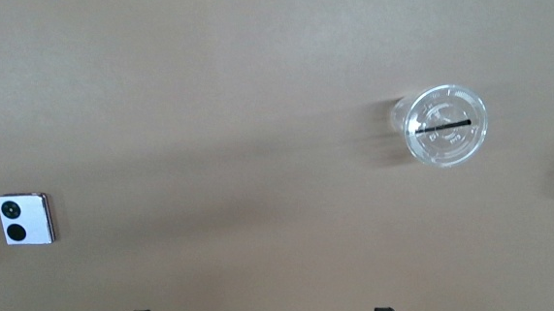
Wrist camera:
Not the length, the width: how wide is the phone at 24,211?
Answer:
Roughly 83 mm
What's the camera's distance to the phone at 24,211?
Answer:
Roughly 607 mm
